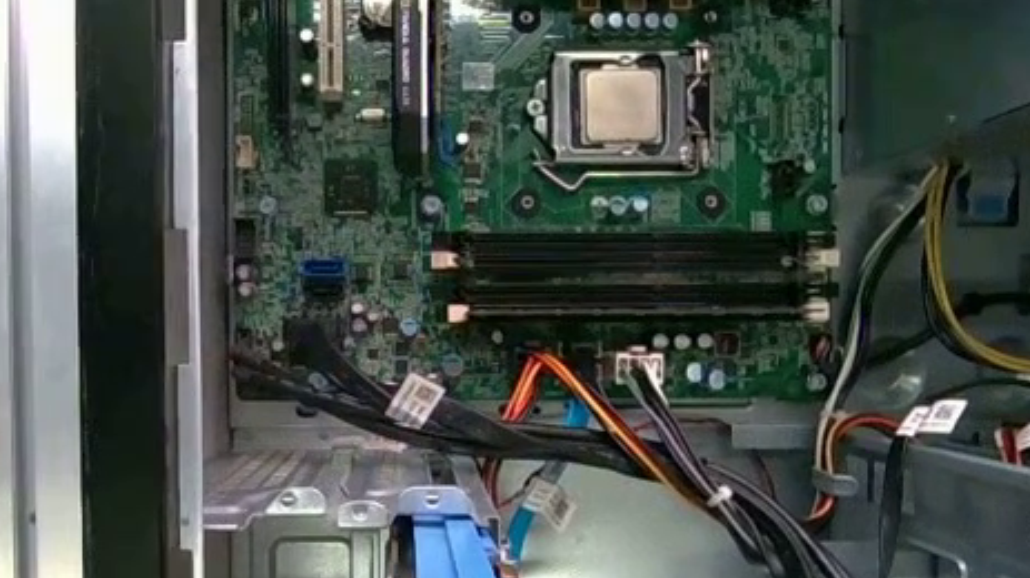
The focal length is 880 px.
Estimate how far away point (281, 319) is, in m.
0.35
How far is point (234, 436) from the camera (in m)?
0.36
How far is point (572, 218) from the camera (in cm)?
35.5
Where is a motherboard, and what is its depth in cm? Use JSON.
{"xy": [532, 36], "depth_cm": 35.3}
